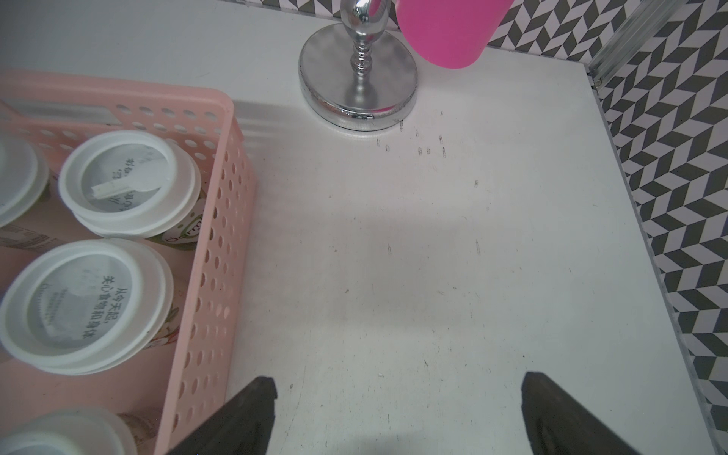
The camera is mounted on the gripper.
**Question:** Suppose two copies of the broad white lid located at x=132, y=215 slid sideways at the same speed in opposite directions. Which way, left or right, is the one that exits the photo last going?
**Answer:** right

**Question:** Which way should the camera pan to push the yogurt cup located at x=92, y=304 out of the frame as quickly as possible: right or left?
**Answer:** right

